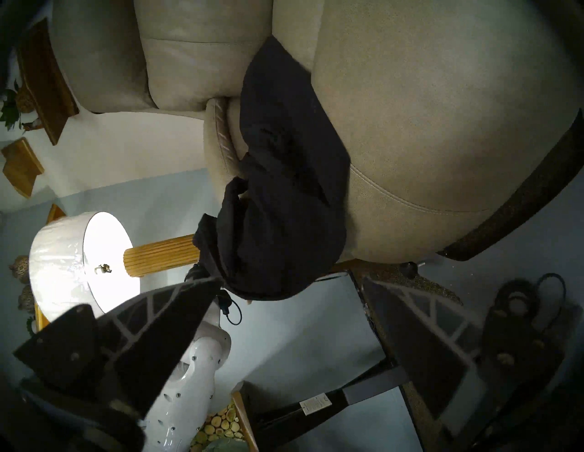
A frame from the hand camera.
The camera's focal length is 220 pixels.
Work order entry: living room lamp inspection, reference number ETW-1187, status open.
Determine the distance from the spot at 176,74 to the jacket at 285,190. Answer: The distance is about 52.4 cm.
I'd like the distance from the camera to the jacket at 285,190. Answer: Roughly 29.6 cm from the viewpoint.
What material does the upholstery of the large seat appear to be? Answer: It appears to be leather or a similar suede-like material.
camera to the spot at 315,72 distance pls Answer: The depth is 27.8 cm.
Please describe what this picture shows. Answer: A gripper's view of a room shows a dark cloth item draped on tan upholstered furniture, with a lit lamp with a white shade nearby.
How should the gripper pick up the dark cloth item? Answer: It should pinch a loose fold of the cloth and lift it slowly.
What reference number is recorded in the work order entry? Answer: ETW-1187
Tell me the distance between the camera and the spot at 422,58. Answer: It's about 15.3 cm away.
